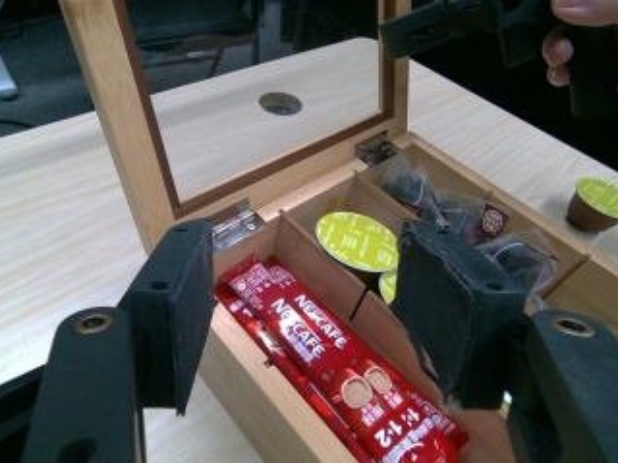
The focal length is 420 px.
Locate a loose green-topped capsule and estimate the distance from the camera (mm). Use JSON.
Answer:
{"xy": [603, 203], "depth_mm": 393}

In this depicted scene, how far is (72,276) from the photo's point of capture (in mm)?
280

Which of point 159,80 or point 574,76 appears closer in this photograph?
point 159,80

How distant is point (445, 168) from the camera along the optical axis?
0.324 metres

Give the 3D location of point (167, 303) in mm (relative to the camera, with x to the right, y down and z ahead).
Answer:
(-25, 13, 71)

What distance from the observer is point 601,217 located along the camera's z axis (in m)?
0.386

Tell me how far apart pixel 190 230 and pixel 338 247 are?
152 mm

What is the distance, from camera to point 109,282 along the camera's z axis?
28.3 cm

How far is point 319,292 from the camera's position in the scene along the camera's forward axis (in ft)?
0.850

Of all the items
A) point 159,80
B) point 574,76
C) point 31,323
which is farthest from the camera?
point 574,76

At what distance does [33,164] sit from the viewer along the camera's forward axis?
1.129 ft

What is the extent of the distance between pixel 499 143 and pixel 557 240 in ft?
0.799

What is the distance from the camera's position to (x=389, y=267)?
0.241 m

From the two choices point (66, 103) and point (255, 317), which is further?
point (66, 103)

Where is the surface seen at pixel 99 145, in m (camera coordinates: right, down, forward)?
(-0.196, -0.081, 0.376)

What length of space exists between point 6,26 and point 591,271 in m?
2.257

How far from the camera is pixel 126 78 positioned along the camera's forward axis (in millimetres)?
176

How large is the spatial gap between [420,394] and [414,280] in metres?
0.152
